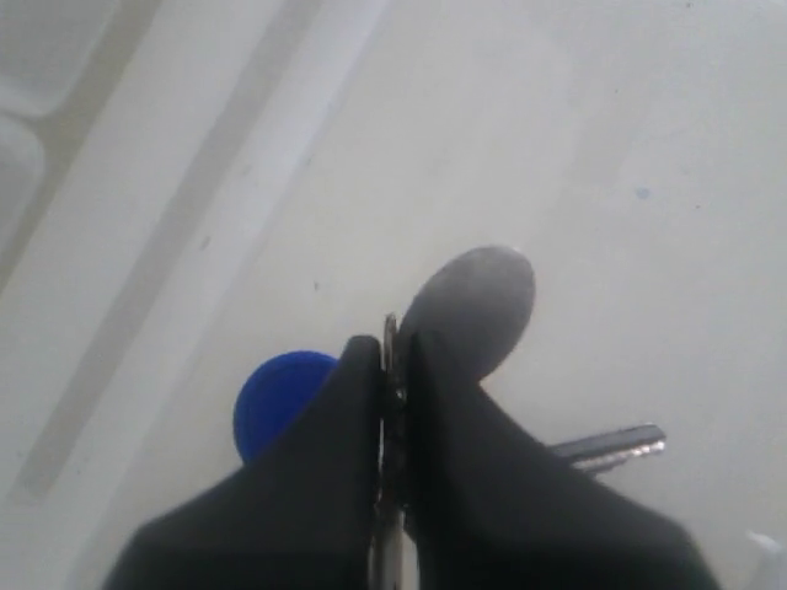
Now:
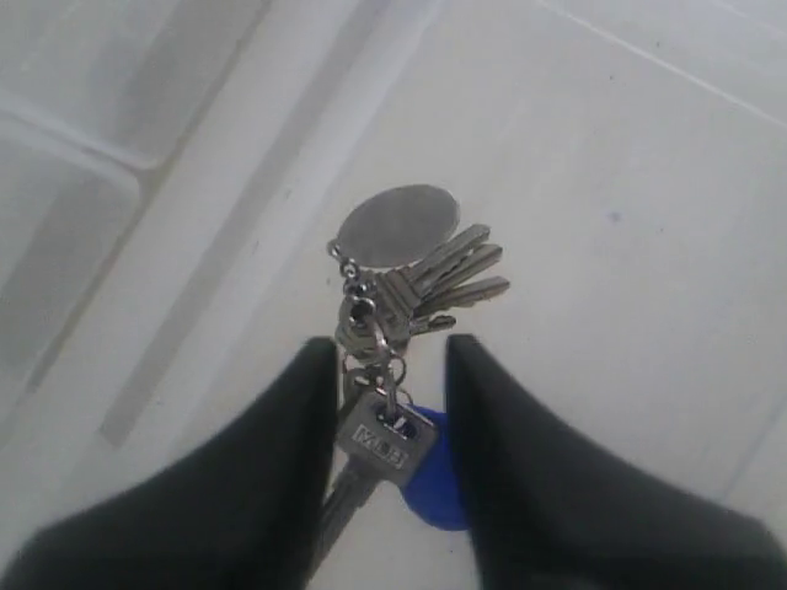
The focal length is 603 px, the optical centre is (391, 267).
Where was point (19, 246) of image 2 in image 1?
out of view
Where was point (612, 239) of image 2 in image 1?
[639, 220]
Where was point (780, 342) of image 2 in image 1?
out of view
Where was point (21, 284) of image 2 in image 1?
out of view
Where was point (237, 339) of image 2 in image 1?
[189, 361]
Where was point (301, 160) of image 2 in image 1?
[258, 139]
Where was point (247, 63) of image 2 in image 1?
[185, 23]
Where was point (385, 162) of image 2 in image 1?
[361, 139]
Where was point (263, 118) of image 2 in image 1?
[208, 89]
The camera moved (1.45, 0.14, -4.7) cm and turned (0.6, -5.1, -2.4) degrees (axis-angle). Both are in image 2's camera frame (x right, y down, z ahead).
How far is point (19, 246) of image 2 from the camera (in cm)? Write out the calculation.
Same point in image 1: out of view, so can't triangulate
Estimated depth ≈ 32.8 cm
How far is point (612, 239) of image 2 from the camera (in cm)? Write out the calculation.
Same point in image 1: (639, 220)
Lens distortion: small
With the camera's turn undone = (639, 220) rotated by (-0.6, 5.1, 2.4) degrees = (706, 237)
Parallax in x = 706 - 612 = 94 px
Pixels from centre = 706 - 391 = 315 px
Depth = (focal length × move right - pixels from centre × move ahead) / parallax = (603 × 1.45 - 315 × (-4.7)) / 94 = (874.35 - (-1480.5)) / 94 = 2354.85 / 94 = 25.1 cm
